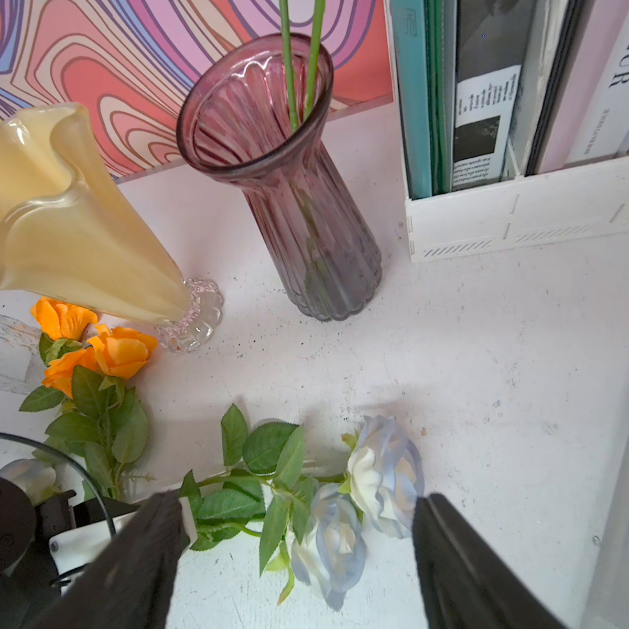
Q1. To slide the blue book at [420, 180] away from the smoky purple vase at [238, 142], which way should I push it, left or right, from the camera's view?
A) right
B) left
A1. A)

Q2. Quick one, camera's view: which side of the creamy yellow vase at [32, 221] is farther from the gripper, left or right?
A) left
B) right
A2. A)

Q3. A crop window is centered on the smoky purple vase at [238, 142]. To re-center it on the blue book at [420, 180], which way should it slide, left or right?
A) left
B) right
A3. B)

Q4. To slide the creamy yellow vase at [32, 221] toward the centre of the photo, which side of it should I push, right or left?
A) right
B) left
A4. B)

